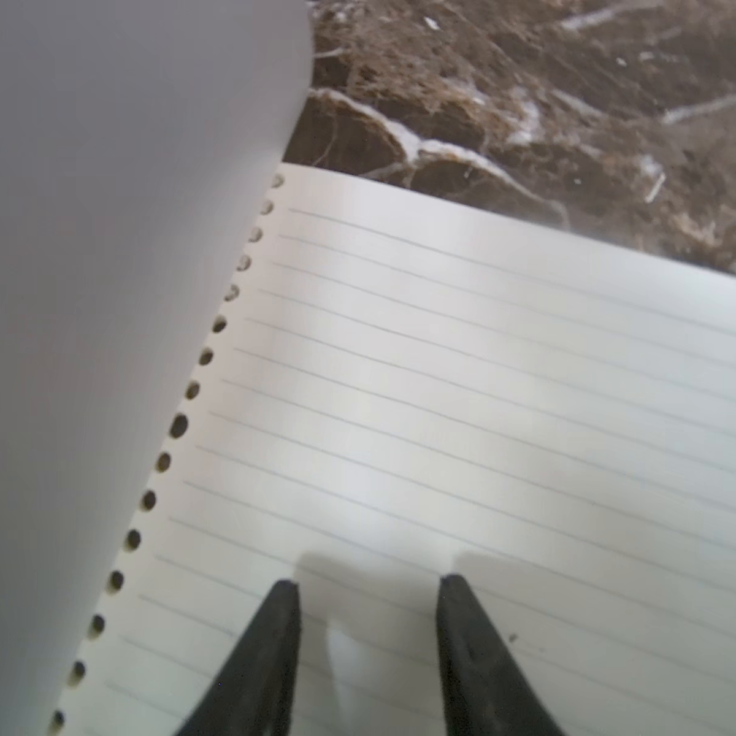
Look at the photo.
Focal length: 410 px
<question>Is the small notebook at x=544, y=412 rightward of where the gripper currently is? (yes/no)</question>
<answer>yes</answer>
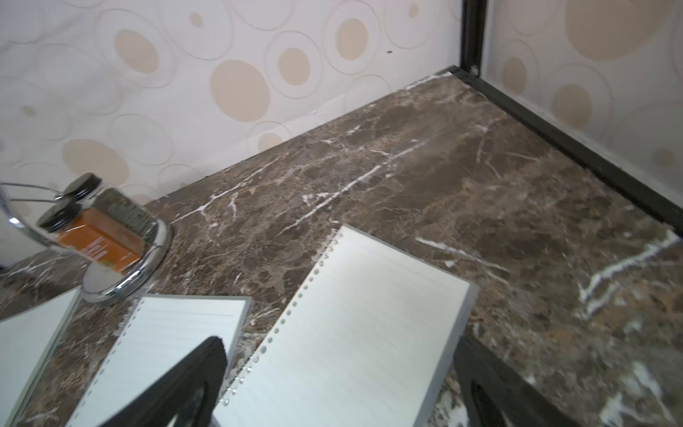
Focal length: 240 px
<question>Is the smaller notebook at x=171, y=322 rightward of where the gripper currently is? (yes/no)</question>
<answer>no</answer>
